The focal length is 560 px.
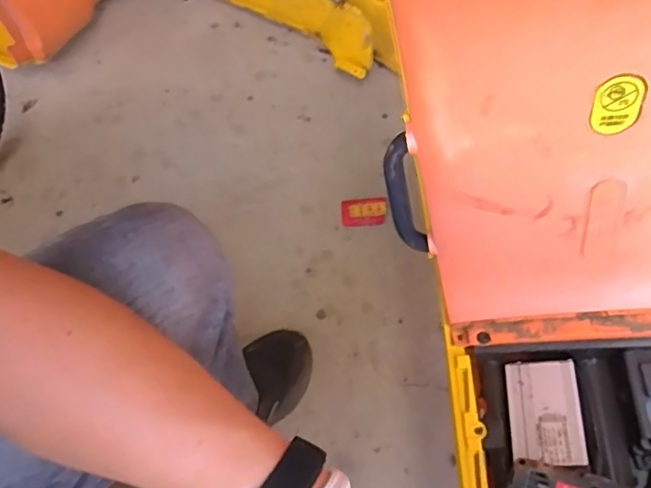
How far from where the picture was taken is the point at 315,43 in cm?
105.6

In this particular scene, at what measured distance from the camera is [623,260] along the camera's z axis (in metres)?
0.500

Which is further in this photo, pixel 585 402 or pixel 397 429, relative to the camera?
pixel 397 429

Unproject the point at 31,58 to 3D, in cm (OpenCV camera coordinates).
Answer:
(-51.7, -32.7, 102.1)

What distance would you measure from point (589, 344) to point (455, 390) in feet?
0.464

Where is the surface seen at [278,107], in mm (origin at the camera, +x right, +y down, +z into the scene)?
(-84, -245, 1014)

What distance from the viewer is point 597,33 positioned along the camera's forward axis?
33.3 centimetres

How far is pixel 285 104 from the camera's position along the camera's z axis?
1017 mm

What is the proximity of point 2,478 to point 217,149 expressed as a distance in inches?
28.39

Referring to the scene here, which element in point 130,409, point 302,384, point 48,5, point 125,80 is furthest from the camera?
point 125,80

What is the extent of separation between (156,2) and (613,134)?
3.276ft

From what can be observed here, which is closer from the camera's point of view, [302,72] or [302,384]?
[302,384]

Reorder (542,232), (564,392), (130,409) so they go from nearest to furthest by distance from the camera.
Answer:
(130,409) < (542,232) < (564,392)

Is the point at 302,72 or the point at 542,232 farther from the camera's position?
the point at 302,72

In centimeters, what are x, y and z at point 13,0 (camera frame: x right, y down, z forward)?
(-48.5, -38.0, 90.5)

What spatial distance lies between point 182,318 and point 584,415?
1.348 ft

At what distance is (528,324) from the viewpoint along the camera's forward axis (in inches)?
21.90

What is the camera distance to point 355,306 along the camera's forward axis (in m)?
0.844

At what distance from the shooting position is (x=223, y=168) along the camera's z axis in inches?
38.02

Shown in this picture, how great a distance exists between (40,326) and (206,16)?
97.8 cm

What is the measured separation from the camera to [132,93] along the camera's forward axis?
1.039m

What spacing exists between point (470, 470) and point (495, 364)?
113mm

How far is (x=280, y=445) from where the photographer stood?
0.299m
